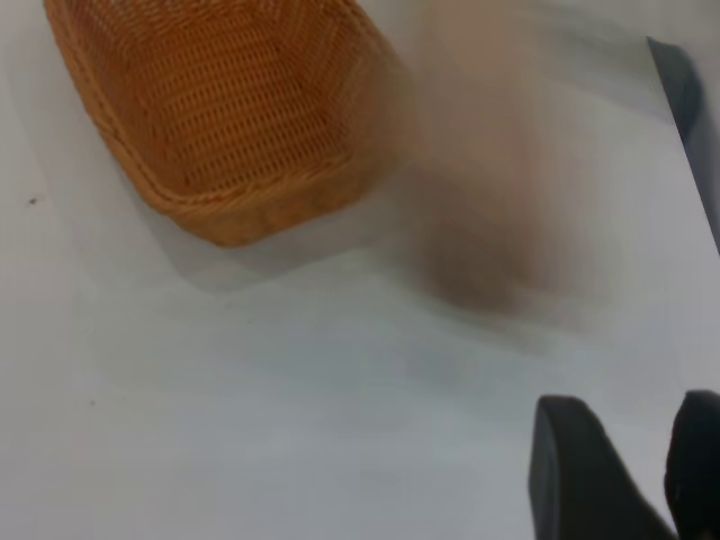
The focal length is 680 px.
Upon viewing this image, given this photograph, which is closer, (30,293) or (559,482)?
(559,482)

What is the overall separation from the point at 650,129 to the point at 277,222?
322 millimetres

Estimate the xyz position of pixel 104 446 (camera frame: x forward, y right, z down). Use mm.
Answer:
(415, -150, 103)

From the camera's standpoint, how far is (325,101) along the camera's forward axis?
1.807 feet

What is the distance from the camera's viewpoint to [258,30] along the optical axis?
0.596 meters

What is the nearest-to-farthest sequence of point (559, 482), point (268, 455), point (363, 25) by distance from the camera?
point (559, 482), point (268, 455), point (363, 25)

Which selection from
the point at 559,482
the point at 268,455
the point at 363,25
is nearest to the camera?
the point at 559,482

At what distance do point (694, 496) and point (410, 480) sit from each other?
0.305 m

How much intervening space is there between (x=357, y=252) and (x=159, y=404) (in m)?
0.170

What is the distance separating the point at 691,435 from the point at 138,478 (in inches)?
13.88

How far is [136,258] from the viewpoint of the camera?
19.08 inches

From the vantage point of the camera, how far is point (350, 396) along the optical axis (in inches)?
17.19

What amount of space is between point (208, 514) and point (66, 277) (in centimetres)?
19.4

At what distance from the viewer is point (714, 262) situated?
0.501 m

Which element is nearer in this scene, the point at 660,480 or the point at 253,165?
the point at 660,480

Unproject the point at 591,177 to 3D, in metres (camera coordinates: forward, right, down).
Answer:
(0.538, 0.185, -0.077)

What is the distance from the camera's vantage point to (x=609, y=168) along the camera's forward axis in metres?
0.543

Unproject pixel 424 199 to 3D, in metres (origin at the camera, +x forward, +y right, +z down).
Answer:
(0.521, 0.054, -0.058)

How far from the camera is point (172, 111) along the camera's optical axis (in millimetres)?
544

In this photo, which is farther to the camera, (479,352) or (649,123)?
(649,123)

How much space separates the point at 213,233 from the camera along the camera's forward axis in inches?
17.34

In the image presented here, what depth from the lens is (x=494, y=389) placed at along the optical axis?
17.42 inches

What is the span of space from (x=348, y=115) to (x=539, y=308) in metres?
0.207
